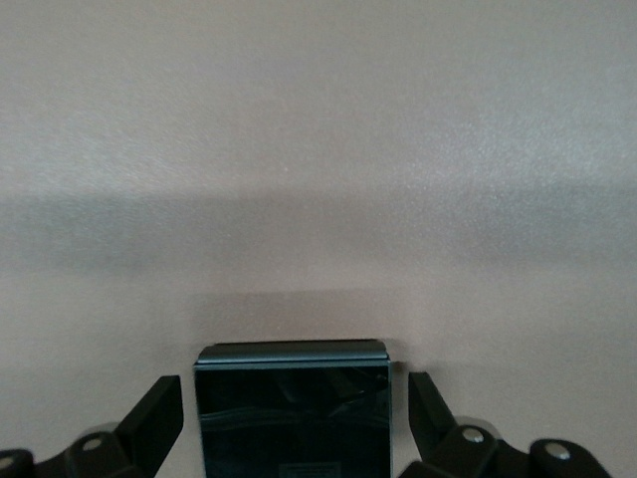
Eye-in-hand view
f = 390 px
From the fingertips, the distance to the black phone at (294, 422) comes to 2.7 cm.
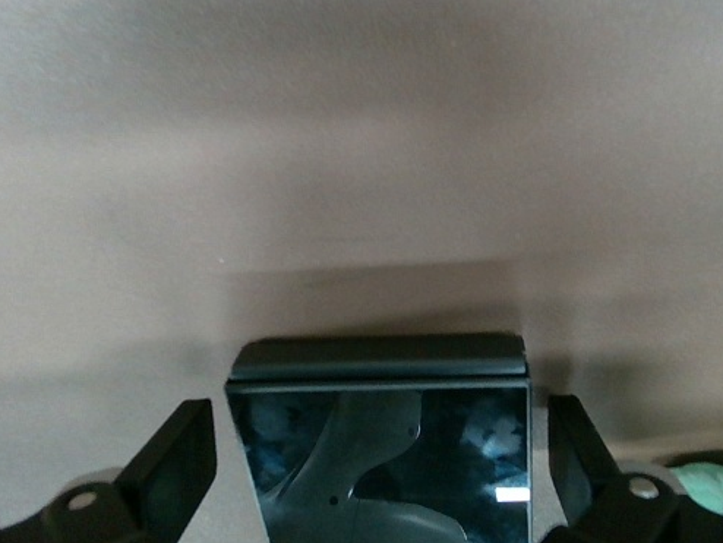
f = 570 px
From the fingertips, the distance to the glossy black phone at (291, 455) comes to 3.3 cm.
